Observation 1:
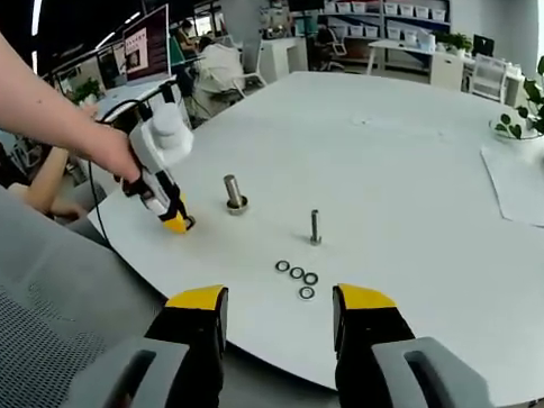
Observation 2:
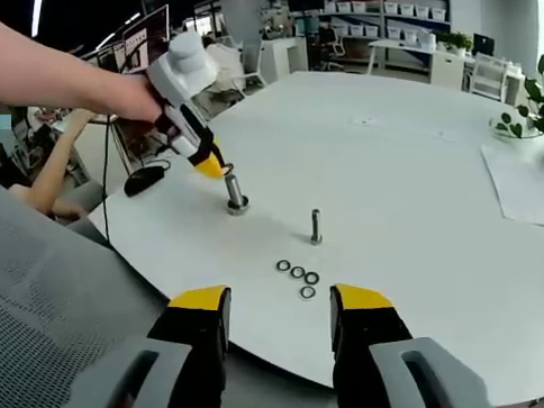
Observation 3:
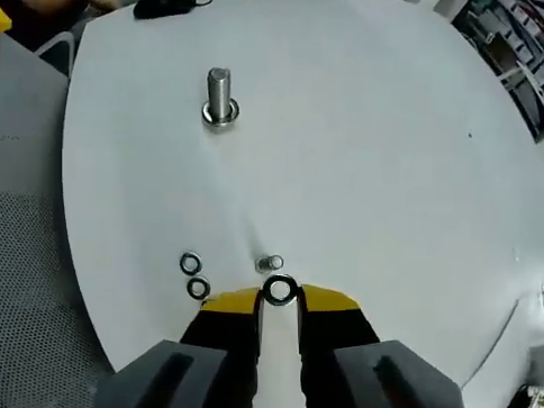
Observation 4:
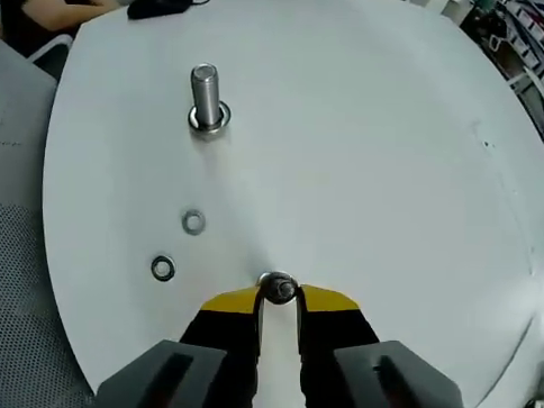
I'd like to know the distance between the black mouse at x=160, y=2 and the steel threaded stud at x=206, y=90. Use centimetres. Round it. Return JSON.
{"result_cm": 27}
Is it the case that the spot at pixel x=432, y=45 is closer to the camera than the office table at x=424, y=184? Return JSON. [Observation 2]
{"result": false}
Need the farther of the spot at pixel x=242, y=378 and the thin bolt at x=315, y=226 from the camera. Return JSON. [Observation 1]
{"result": "thin bolt at x=315, y=226"}
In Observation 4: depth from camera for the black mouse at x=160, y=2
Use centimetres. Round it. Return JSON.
{"result_cm": 23}
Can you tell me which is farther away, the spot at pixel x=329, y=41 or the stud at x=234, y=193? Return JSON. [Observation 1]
{"result": "spot at pixel x=329, y=41"}
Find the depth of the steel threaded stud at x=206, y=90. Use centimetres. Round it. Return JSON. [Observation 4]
{"result_cm": 14}
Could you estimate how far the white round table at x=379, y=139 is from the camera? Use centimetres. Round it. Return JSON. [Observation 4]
{"result_cm": 22}
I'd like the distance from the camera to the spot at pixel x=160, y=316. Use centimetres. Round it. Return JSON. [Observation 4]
{"result_cm": 15}
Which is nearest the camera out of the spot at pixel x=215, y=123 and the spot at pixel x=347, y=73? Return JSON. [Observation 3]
{"result": "spot at pixel x=215, y=123"}
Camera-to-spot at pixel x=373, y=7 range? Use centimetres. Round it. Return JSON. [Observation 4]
{"result_cm": 35}
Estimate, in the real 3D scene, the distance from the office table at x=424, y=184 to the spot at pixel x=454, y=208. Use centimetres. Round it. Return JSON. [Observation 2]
{"result_cm": 8}
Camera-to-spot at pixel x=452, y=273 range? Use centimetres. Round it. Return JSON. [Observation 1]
{"result_cm": 25}
